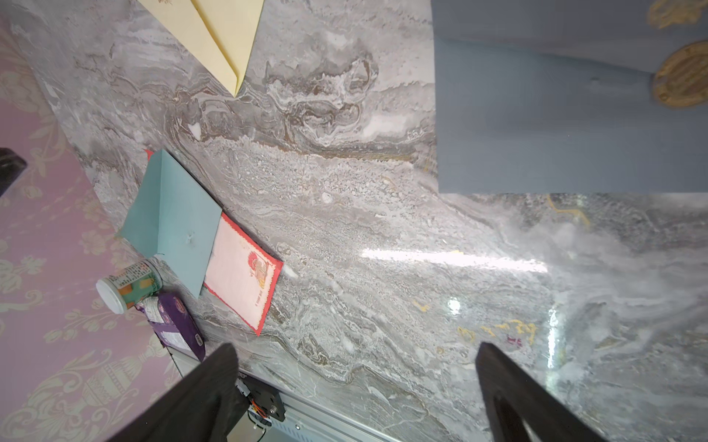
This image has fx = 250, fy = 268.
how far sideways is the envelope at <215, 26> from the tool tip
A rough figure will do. left by 0.12 m
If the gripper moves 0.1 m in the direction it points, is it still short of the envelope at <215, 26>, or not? yes
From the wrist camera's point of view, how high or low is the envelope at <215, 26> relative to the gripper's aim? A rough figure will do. up by 0.13 m
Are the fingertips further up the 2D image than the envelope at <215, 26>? no
